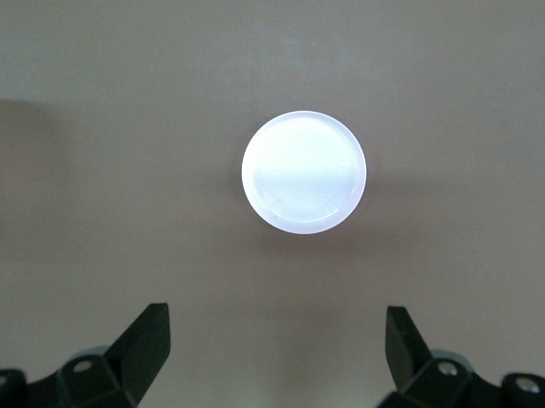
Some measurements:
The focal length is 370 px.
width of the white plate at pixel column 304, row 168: 184 mm
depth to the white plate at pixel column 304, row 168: 560 mm
